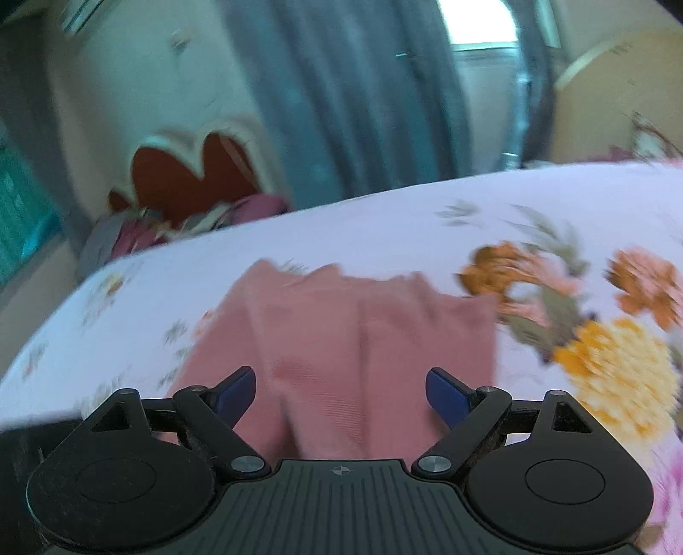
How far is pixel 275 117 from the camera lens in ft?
3.864

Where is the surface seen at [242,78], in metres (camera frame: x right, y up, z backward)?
(-0.455, 0.994, -1.160)

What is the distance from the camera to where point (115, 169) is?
165.9 centimetres

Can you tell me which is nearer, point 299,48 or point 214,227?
point 299,48

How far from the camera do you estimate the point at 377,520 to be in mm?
43

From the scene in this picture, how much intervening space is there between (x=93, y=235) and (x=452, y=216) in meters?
2.061

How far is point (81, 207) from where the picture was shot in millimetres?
1651

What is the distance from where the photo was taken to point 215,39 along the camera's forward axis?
1.031 meters

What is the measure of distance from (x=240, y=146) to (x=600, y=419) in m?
1.576

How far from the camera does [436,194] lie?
0.439 meters

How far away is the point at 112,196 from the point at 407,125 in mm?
1987

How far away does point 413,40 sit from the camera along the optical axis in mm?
836

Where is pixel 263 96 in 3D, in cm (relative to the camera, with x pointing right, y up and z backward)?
(-33.0, 83.6, -112.2)

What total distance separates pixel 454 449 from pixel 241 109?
5.209 feet

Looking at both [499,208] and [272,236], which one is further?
[272,236]

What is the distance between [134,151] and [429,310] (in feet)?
6.579

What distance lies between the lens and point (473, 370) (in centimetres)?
22.1

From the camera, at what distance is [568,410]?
2.76 inches

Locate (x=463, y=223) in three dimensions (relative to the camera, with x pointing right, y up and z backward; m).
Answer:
(0.151, 0.089, -0.366)

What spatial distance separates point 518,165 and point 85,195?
263.4cm

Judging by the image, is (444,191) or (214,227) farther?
(214,227)

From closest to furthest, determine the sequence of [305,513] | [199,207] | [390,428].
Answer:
1. [305,513]
2. [390,428]
3. [199,207]

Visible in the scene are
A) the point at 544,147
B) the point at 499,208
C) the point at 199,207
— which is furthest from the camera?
the point at 199,207
